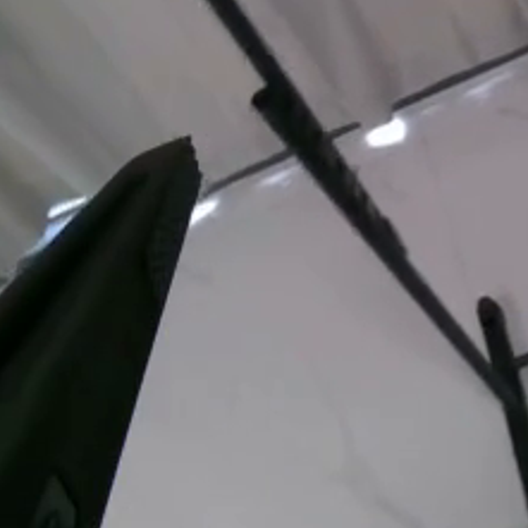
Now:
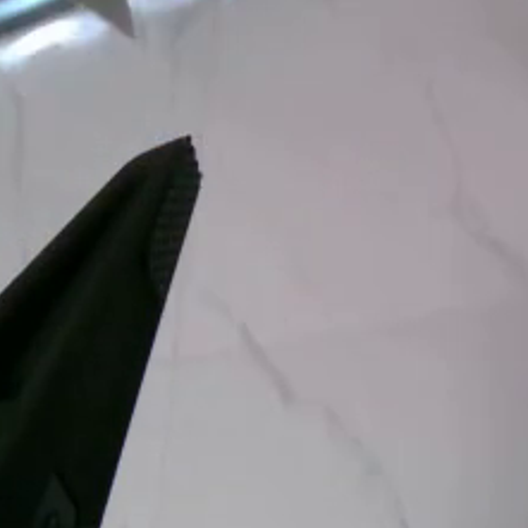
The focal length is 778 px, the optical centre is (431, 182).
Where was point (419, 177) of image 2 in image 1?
[309, 449]
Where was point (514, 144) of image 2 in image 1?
[398, 404]
